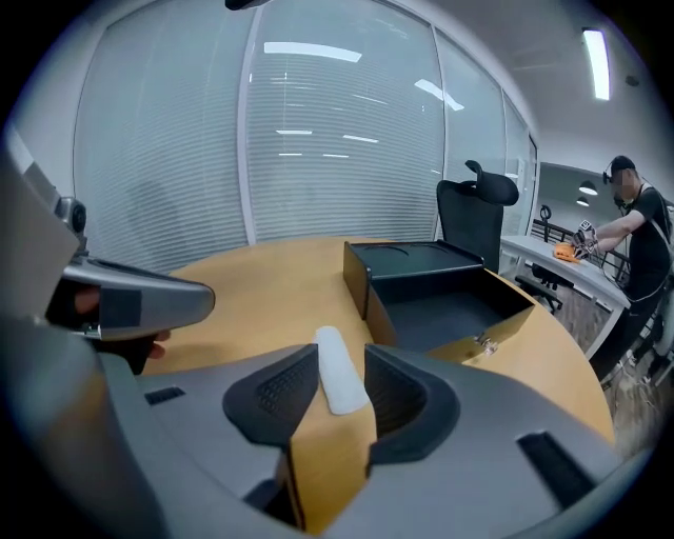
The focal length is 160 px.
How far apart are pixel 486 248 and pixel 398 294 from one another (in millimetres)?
738

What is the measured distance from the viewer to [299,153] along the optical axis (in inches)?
21.54

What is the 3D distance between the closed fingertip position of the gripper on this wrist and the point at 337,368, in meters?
0.06

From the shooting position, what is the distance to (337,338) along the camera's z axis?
0.585ft

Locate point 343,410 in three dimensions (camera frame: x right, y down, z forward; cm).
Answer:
(0.4, 12.1, 11.0)

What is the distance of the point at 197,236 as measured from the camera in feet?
1.73

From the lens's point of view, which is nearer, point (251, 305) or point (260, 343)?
point (260, 343)

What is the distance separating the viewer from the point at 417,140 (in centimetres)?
66.6

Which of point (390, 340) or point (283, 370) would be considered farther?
point (390, 340)

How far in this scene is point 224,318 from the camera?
213mm

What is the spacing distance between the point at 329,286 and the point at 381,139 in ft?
2.46

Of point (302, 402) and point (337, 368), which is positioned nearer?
point (302, 402)

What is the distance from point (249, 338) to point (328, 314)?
0.379 ft

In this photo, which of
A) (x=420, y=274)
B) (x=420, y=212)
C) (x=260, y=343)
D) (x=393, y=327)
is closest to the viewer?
(x=393, y=327)

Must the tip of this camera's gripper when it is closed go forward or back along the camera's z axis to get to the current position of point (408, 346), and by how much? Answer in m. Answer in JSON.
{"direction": "forward", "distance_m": 0.066}

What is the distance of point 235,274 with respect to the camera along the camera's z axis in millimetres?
347

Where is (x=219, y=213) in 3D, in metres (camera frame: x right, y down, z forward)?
(-0.476, -0.222, 0.531)

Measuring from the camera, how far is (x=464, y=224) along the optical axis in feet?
1.82

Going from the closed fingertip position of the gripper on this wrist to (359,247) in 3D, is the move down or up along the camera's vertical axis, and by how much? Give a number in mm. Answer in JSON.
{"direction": "up", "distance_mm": 92}

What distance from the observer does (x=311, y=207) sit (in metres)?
0.66

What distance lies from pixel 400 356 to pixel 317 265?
1.072 ft

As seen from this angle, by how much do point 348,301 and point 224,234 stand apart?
0.61m

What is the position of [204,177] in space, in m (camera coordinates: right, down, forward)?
(-0.515, -0.352, 0.456)

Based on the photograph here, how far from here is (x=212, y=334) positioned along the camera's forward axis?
181 millimetres

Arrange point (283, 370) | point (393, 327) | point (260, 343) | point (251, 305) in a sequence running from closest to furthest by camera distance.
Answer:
1. point (283, 370)
2. point (393, 327)
3. point (260, 343)
4. point (251, 305)

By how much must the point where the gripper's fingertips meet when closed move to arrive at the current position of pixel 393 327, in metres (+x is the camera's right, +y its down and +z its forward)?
(0.055, 0.000, 0.026)

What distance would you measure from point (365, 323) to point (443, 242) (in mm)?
272
